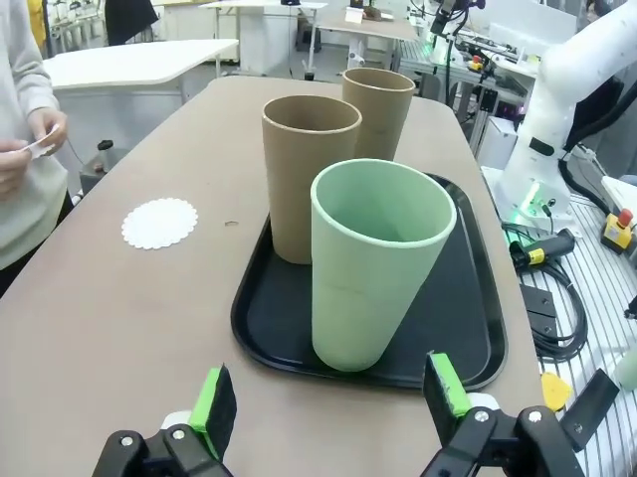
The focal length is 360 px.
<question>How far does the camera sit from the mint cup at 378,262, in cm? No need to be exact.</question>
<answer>It's roughly 19cm from the lens.</answer>
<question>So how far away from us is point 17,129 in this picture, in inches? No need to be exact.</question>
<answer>Its depth is about 17in.</answer>
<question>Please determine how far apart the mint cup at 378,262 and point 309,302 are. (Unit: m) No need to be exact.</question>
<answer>The distance is about 0.17m.</answer>
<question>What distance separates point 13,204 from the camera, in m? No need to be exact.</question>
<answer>Around 0.43m.</answer>
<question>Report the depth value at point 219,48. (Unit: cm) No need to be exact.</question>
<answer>The camera is 118cm from point 219,48.</answer>
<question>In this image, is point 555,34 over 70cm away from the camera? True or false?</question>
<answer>true</answer>
